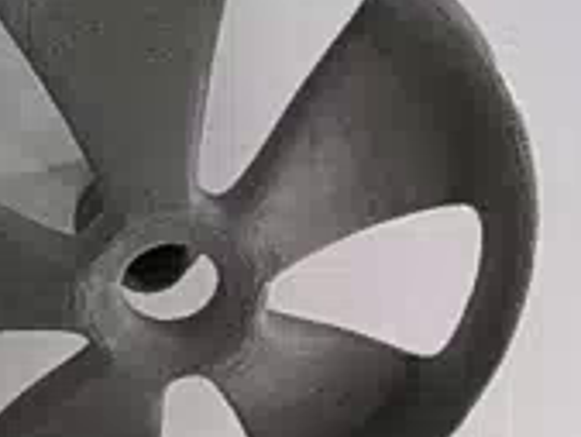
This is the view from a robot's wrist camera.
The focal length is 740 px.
> Tell me by how much the point at (293, 321) is farther from the camera than the point at (118, 135). (in cm) Format: JSON
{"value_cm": 6.1}
> Estimate the camera's range to the point at (283, 428). (in cm) Format: JSON
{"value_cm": 34.7}
> which one is more distant the point at (87, 259) or the point at (544, 280)
Format: JSON
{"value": "point at (544, 280)"}
> So how far away from us is the point at (280, 418) in this picture? (in cm) Format: JSON
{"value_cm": 34.4}
> What is the Euclidean distance between the point at (283, 428) and the point at (527, 63)? (in cm) Format: JSON
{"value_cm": 26.7}
> camera to the point at (527, 63) distance pls
(in cm) Format: JSON
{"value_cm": 47.7}
